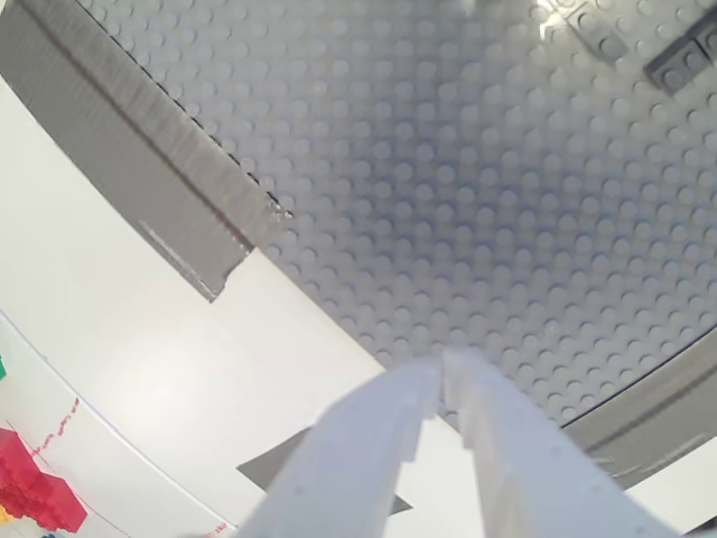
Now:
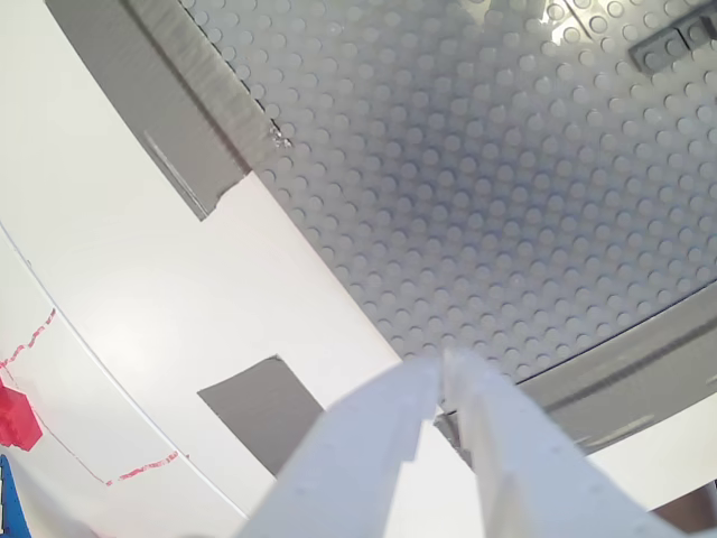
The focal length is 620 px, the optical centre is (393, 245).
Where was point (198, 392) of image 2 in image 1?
[238, 468]
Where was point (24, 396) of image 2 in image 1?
[62, 480]
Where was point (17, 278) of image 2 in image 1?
[35, 371]
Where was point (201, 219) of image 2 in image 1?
[210, 301]
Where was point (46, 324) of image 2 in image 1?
[72, 413]
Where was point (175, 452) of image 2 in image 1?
[223, 523]
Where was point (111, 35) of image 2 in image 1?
[85, 119]
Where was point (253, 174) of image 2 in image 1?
[257, 250]
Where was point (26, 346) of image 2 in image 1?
[56, 435]
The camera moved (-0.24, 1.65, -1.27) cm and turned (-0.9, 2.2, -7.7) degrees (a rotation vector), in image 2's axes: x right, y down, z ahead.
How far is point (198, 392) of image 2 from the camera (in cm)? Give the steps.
Same point in image 1: (238, 468)
Lens distortion: too large to triangulate
Estimated depth ≈ 24.9 cm
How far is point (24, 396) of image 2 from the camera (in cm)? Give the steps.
Same point in image 1: (62, 480)
Lens distortion: too large to triangulate
Estimated depth ≈ 28.7 cm
